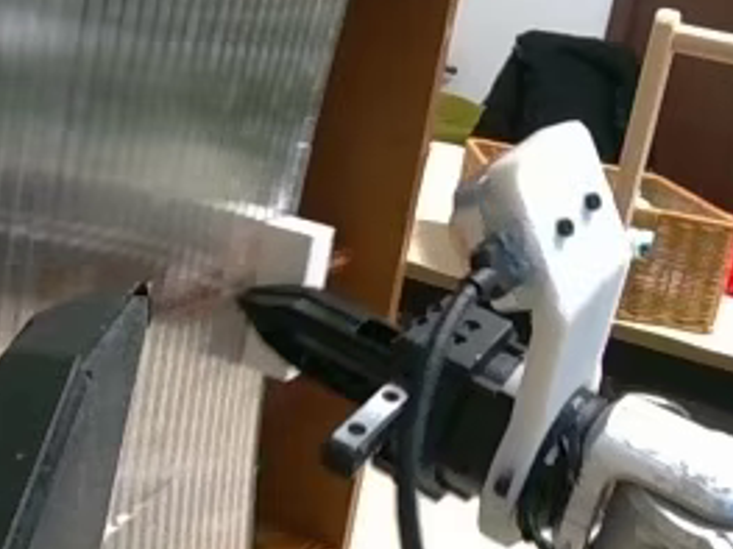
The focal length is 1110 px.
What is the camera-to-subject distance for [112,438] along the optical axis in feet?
0.313

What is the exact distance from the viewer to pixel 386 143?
0.492m

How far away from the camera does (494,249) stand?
307 millimetres

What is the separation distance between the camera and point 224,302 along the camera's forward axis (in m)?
0.381

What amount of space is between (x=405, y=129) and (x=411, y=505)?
206mm

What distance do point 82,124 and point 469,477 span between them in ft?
0.514

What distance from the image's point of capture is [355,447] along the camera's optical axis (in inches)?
12.70

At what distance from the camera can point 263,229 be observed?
390 millimetres

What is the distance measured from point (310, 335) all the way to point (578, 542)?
0.374 ft

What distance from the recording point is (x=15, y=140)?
0.879ft

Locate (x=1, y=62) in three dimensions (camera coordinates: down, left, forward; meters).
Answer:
(-0.049, 0.085, 0.257)

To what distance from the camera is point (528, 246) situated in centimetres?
30.1

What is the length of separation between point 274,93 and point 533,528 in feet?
0.543

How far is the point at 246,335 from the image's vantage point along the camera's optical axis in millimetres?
400

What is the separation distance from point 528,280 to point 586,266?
1.9 centimetres

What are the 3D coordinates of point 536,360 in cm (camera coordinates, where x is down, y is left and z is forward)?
(2.4, -4.8, 31.2)

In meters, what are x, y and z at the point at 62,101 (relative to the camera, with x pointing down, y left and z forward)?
(-0.044, 0.077, 0.279)
